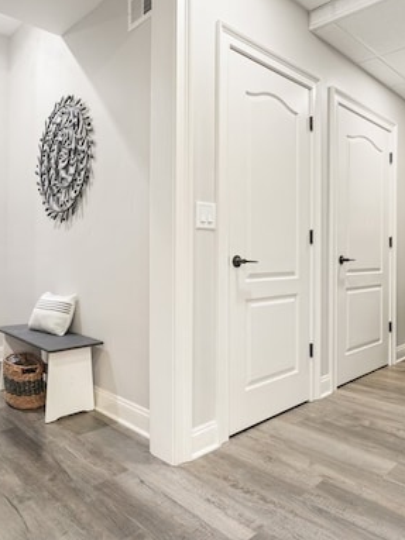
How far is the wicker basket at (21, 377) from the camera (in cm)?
257.6
